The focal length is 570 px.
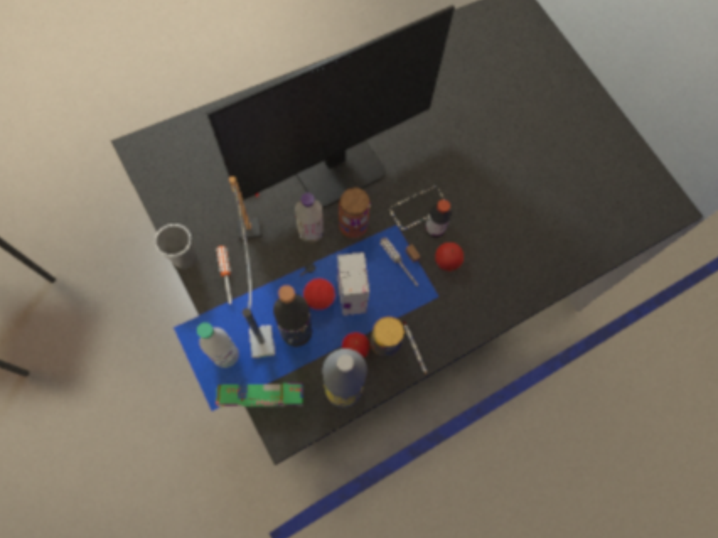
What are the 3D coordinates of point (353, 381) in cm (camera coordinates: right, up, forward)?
(-1.1, -22.2, 111.9)

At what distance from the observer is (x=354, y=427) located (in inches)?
88.59

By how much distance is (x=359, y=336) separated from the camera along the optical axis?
1355 millimetres

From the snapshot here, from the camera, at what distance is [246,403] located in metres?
1.309

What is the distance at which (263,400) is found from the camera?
131.3 centimetres

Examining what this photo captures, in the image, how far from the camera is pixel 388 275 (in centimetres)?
147.4

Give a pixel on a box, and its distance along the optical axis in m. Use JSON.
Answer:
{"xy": [353, 284], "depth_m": 1.289}

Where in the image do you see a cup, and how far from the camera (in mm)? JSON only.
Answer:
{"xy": [176, 243], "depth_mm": 1448}

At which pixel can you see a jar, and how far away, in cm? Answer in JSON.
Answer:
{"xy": [353, 213], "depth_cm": 137.6}

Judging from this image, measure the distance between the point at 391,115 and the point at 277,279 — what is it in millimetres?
511

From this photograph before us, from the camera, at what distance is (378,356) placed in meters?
1.398

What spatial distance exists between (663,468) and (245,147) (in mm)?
2081

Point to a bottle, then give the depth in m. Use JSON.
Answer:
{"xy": [292, 317], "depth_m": 1.205}

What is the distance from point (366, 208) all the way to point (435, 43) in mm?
408

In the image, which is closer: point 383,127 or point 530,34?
point 383,127

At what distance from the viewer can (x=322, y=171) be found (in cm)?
156.6

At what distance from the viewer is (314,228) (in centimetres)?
143.0

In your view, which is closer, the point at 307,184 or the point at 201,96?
the point at 307,184

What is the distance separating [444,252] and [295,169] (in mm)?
424

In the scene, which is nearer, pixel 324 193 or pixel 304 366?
pixel 304 366

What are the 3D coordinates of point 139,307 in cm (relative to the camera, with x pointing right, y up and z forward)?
(-88.5, -15.9, 239.8)
